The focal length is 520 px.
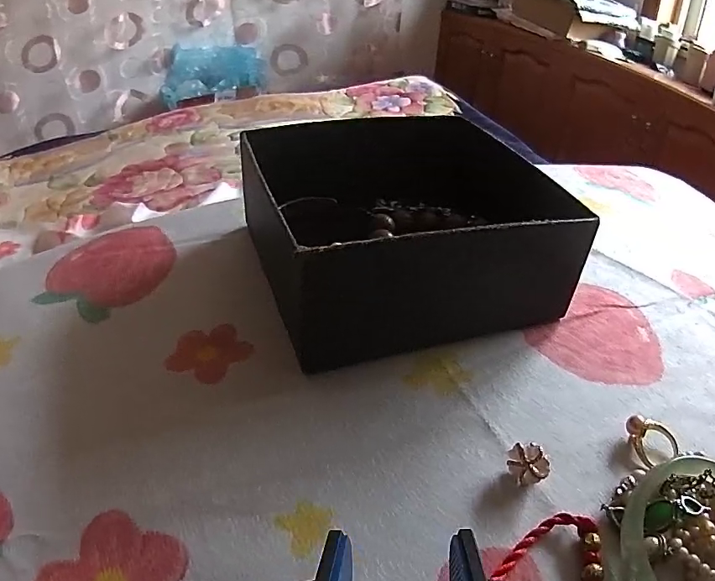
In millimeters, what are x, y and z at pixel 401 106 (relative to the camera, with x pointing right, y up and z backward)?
(106, 496, -1314)

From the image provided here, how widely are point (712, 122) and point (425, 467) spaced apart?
1390mm

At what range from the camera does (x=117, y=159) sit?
108.5 cm

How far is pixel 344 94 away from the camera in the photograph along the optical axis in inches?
53.58

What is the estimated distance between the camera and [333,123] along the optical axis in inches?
10.50

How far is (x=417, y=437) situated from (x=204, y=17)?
2.01 metres

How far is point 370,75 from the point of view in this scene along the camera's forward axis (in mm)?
2087

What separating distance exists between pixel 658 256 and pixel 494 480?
21.9cm

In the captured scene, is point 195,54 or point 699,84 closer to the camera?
point 699,84

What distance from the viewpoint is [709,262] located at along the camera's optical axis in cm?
30.2

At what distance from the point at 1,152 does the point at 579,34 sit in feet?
6.79

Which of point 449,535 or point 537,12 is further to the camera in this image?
point 537,12

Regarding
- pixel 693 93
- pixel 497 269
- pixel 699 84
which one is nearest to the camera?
pixel 497 269

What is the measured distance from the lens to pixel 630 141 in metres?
1.36

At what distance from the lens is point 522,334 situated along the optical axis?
22.1 cm

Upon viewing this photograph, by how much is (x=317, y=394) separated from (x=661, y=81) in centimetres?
149.4

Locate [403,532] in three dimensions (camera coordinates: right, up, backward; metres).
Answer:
(0.013, -0.073, -0.144)

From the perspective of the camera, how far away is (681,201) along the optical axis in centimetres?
37.9

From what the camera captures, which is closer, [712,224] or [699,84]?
[712,224]

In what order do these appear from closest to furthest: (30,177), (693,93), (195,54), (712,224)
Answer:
(712,224), (30,177), (693,93), (195,54)

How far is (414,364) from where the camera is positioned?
0.20m

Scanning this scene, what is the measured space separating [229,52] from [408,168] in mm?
1827

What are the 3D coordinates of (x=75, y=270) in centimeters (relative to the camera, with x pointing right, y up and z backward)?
(-15.4, 1.9, -25.5)
